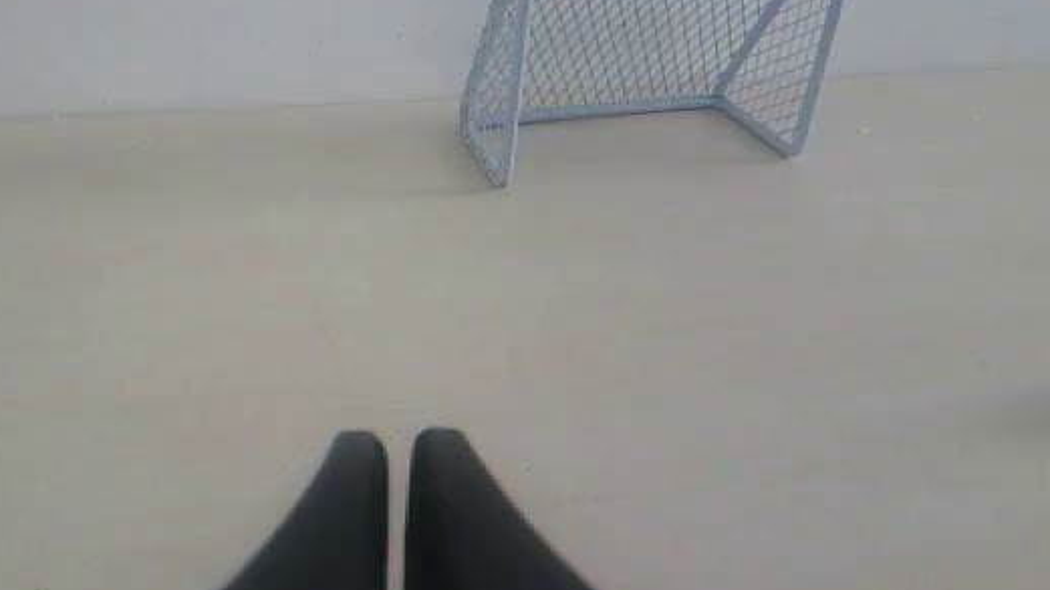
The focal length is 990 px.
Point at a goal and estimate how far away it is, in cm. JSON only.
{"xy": [658, 49], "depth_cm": 68.1}
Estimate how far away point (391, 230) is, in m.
0.55
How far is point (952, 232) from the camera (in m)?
0.55
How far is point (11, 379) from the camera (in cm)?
44.3
